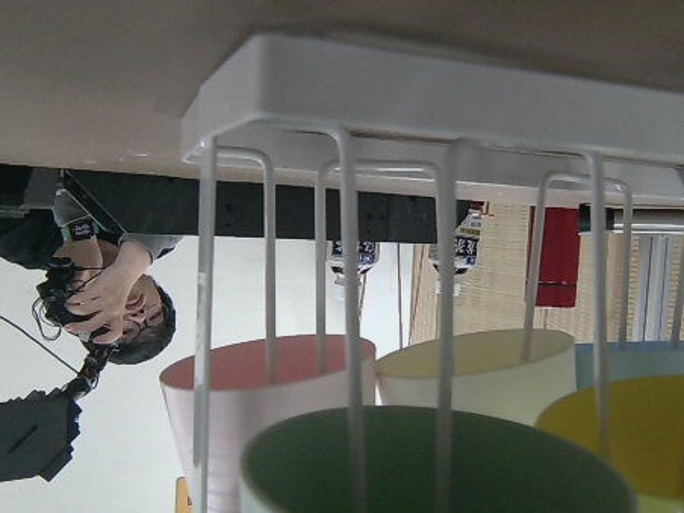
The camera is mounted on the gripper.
pixel (618, 152) depth value - 146 mm
depth reading for pixel (472, 474) - 172 mm
farther from viewpoint pixel (369, 192) vs pixel (683, 194) - pixel (369, 192)
pixel (627, 233)/pixel (444, 301) farther from lens - pixel (627, 233)
